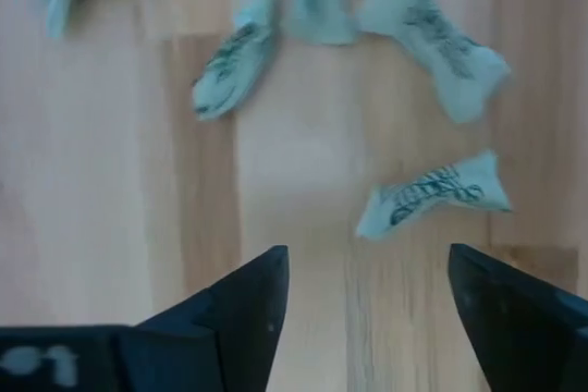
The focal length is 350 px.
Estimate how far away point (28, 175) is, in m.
0.158
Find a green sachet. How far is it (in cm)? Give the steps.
Pixel: (464, 185)
Edge pixels: (365, 209), (498, 180)
Apparent size = sqrt((498 - 365)**2 + (209 - 180)**2) = 136 px
Actual size ~ 4.9 cm
Distance = focal length * actual size / apparent size = 350 * 4.9 / 136 = 12.6 cm
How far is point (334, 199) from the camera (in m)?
0.140
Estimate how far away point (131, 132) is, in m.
0.149
